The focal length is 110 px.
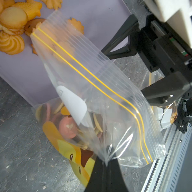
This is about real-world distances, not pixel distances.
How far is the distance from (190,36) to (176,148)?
391mm

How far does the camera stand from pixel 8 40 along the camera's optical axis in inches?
7.64

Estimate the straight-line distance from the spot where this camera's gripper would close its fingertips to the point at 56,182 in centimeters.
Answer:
17.2

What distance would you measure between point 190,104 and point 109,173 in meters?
0.47

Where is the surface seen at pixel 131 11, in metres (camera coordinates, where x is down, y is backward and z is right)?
(-0.280, -0.362, 0.125)

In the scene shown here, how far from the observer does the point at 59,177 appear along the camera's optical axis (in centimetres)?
21.2

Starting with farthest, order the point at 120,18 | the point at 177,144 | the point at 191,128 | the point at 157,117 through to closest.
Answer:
the point at 191,128 > the point at 177,144 > the point at 120,18 > the point at 157,117

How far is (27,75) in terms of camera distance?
0.694 feet

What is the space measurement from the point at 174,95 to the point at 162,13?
77 mm

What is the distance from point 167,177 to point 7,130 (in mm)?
432

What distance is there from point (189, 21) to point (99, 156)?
0.454 ft

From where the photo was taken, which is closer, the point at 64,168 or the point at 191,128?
the point at 64,168

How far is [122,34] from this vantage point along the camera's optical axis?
15.2 centimetres

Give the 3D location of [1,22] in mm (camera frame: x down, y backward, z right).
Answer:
(-112, -185, -152)

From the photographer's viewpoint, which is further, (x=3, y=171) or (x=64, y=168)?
(x=64, y=168)

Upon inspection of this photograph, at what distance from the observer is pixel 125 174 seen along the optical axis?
265mm

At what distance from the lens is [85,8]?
28.3 cm

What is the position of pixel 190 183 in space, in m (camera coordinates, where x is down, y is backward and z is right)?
(0.295, -0.361, 0.339)

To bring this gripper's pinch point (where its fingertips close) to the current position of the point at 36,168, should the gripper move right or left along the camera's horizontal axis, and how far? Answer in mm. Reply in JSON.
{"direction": "left", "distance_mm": 112}

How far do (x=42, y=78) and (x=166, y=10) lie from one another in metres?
0.22

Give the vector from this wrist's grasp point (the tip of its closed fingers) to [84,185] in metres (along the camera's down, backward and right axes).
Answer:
(0.038, -0.018, -0.020)

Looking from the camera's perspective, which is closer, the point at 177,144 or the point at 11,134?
the point at 11,134

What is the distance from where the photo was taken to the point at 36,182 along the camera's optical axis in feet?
0.65

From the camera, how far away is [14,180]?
18.8 cm

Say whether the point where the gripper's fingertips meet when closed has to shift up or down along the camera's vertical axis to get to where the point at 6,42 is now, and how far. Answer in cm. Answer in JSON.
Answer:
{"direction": "up", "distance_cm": 13.2}

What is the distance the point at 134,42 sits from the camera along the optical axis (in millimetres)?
170

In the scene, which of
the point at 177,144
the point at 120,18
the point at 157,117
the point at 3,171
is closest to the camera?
the point at 3,171
